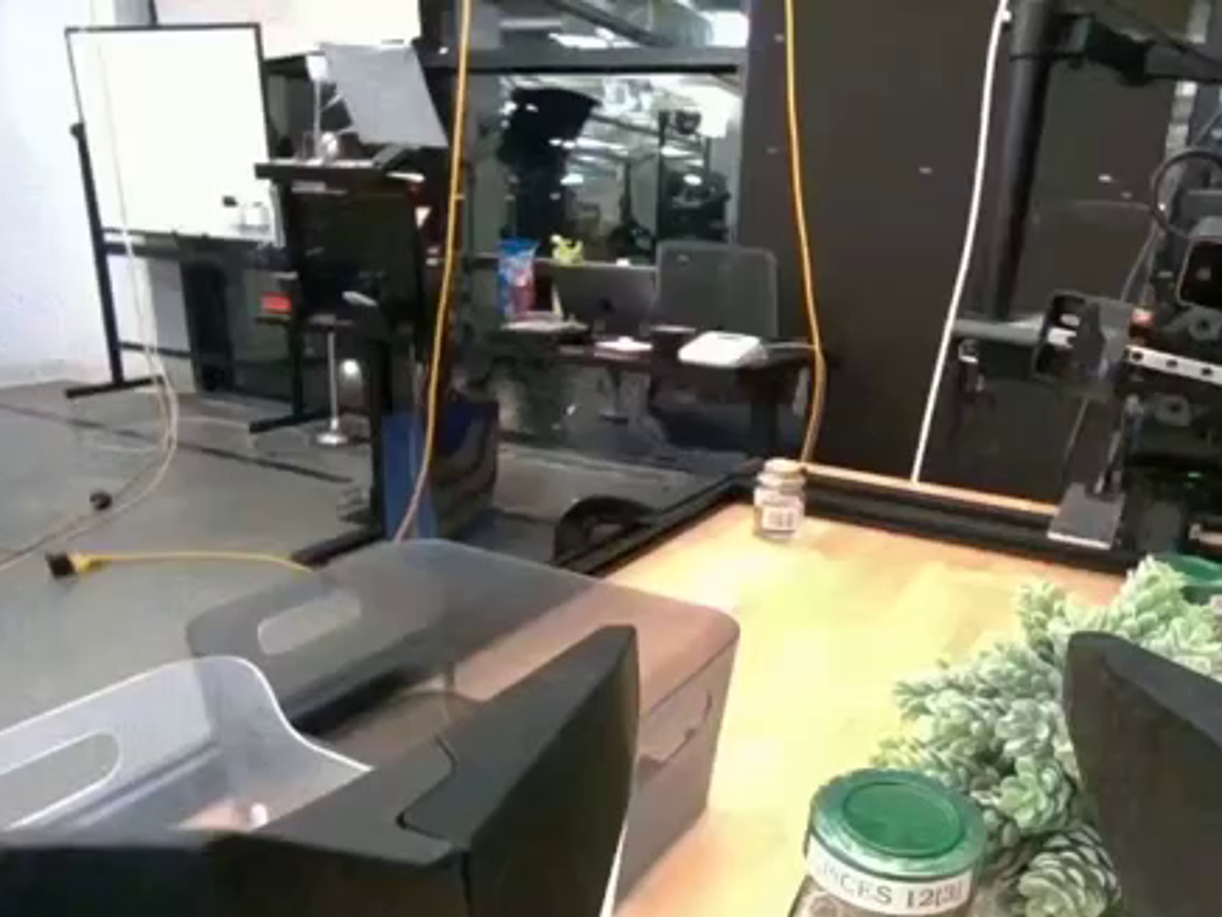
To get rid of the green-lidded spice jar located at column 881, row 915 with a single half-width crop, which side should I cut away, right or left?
right
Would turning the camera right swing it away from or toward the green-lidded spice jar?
toward
